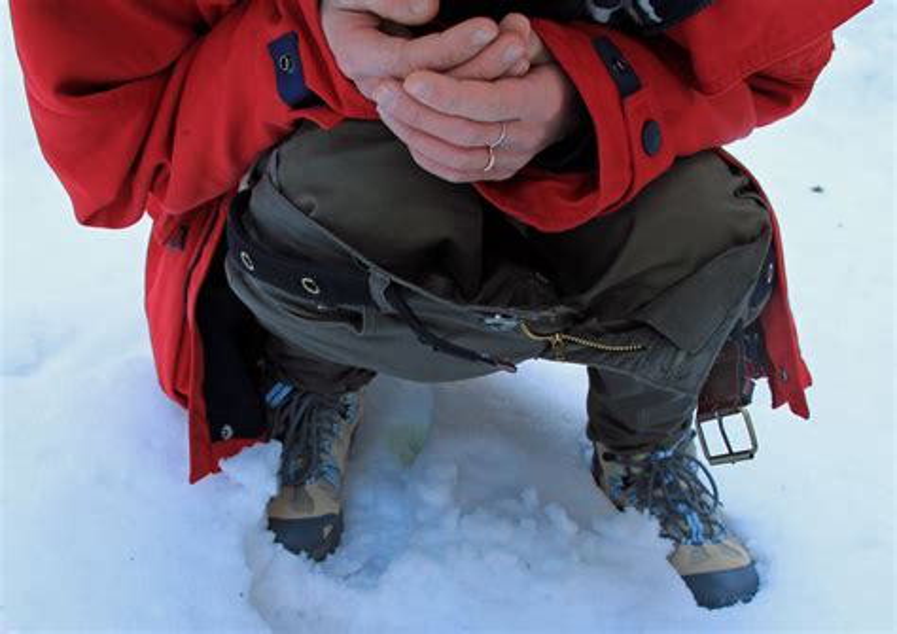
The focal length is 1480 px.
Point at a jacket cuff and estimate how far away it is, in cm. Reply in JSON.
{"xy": [612, 133], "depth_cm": 115.8}
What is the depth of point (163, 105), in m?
1.25
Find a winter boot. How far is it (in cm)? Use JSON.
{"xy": [682, 517], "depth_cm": 144.3}
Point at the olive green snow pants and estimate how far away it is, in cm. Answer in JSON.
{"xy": [502, 277], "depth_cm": 128.2}
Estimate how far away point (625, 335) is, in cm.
127.4
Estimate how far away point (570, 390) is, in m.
1.62
